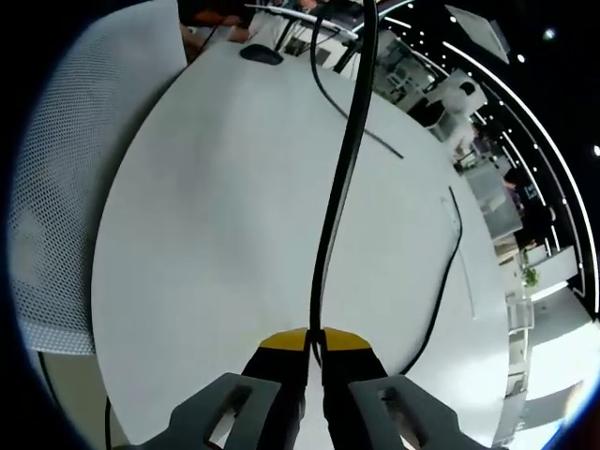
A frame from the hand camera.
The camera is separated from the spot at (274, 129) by 22 centimetres.
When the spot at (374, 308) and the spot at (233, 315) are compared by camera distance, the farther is the spot at (374, 308).
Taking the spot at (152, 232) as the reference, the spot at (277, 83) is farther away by 16 centimetres.
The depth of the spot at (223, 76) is 23 centimetres.
